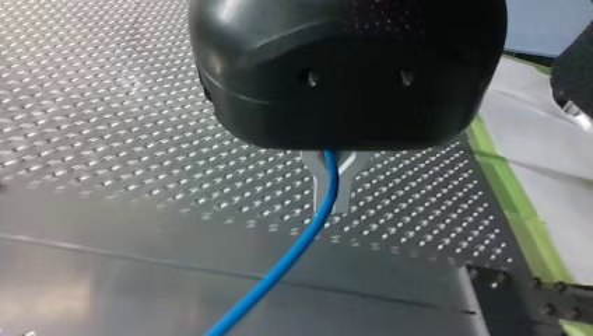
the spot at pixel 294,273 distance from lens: 13.9 in
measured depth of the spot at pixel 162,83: 19.8 in
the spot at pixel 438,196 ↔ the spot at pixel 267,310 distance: 10.2 in
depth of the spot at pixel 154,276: 12.4 in
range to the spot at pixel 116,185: 14.6 in
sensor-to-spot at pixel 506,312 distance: 15.1 in
